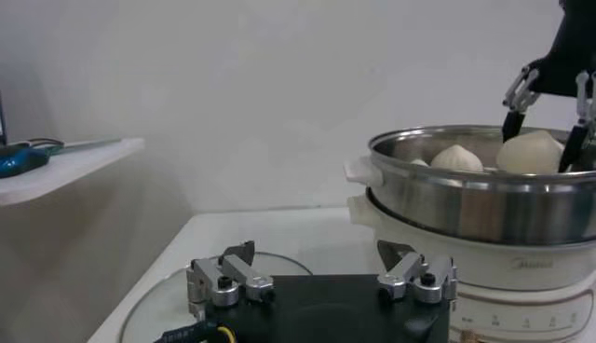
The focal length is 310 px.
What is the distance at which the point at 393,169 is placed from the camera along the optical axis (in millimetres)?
356

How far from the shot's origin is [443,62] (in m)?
0.668

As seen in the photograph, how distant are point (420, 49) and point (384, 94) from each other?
11.8 cm

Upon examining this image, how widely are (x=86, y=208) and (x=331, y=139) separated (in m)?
0.660

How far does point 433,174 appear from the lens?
0.312m

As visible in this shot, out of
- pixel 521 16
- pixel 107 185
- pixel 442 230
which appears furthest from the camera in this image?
pixel 107 185

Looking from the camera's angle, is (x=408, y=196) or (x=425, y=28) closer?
(x=408, y=196)

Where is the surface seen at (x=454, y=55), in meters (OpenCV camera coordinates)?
(0.336, -0.259, 0.662)

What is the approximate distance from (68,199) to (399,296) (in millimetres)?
911

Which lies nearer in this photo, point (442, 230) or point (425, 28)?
point (442, 230)

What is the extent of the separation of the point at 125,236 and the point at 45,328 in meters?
0.439

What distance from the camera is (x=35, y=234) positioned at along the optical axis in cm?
81.6

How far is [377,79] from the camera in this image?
68.2 centimetres

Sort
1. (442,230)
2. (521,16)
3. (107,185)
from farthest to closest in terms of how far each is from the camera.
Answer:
(107,185) > (521,16) > (442,230)

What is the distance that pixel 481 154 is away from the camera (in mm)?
506

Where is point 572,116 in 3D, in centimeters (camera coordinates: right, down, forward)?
(62.8, -13.5, 70.1)

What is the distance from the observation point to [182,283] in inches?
19.92

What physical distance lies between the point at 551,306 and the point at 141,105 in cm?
80.6

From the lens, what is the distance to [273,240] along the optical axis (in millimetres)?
632

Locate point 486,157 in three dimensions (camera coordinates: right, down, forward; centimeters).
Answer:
(30.7, -2.7, 50.2)

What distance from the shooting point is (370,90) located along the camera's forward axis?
0.690 m

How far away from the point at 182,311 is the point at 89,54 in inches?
23.73

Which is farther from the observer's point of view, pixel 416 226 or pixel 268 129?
pixel 268 129
